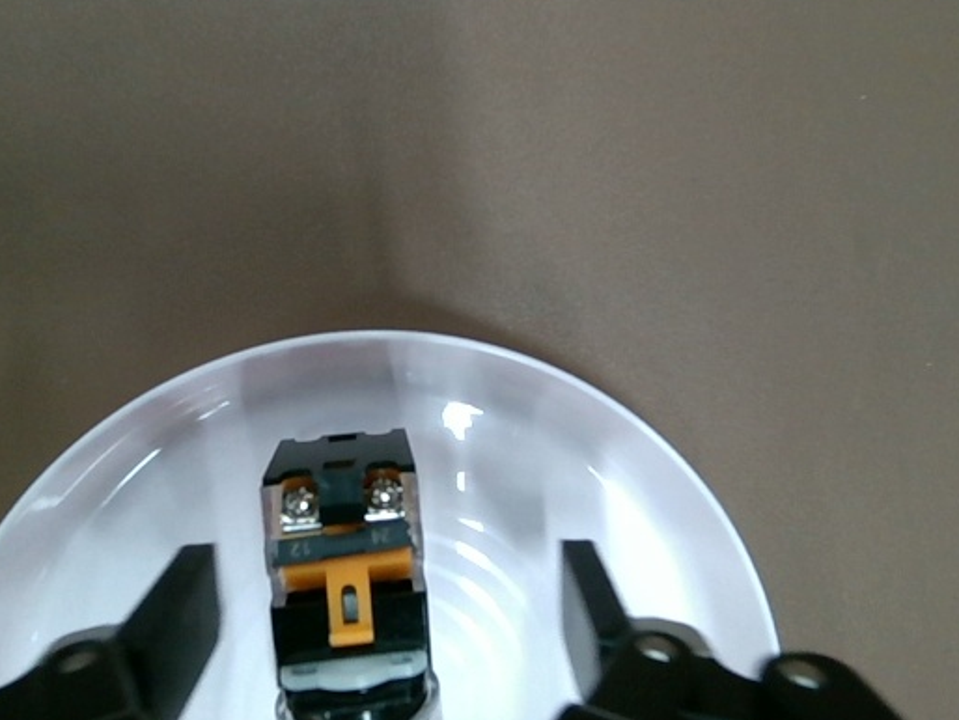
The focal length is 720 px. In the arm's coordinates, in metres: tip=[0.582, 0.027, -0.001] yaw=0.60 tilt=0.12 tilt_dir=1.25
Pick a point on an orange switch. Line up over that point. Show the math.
Orange switch: at (349, 571)
Going straight down, the gripper lands at: (387, 566)
Gap right in the picture ≈ -0.008 m
Gap up in the picture ≈ 0.011 m
Picture right, in the arm's axes = (cos(yaw), sin(yaw)) = (cos(0.60), sin(0.60)) = (0.825, 0.565)
Picture up, in the arm's axes = (-sin(yaw), cos(yaw)) = (-0.565, 0.825)
Move = gap right · picture right + gap up · picture up = -0.008 · (0.825, 0.565) + 0.011 · (-0.565, 0.825) = (-0.013, 0.005) m
New position = tip + move = (0.582, 0.027) + (-0.013, 0.005) = (0.569, 0.032) m
Distance to move = √((-0.013)² + 0.005²) = 0.014 m
Lined up already (within 0.02 m)? 0.014 < 0.02, so yes
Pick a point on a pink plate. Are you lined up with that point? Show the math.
Pink plate: at (620, 467)
Going straight down, the gripper lands at: (387, 566)
Gap right in the picture ≈ 0.054 m
Gap up in the picture ≈ 0.022 m
Picture right, in the arm's axes = (cos(yaw), sin(yaw)) = (cos(0.60), sin(0.60)) = (0.825, 0.565)
Picture up, in the arm's axes = (-sin(yaw), cos(yaw)) = (-0.565, 0.825)
Move = gap right · picture right + gap up · picture up = 0.054 · (0.825, 0.565) + 0.022 · (-0.565, 0.825) = (0.032, 0.049) m
New position = tip + move = (0.582, 0.027) + (0.032, 0.049) = (0.614, 0.076) m
Distance to move = √(0.032² + 0.049²) = 0.059 m
Lined up (within 0.02 m)? 0.059 ≥ 0.02, so no
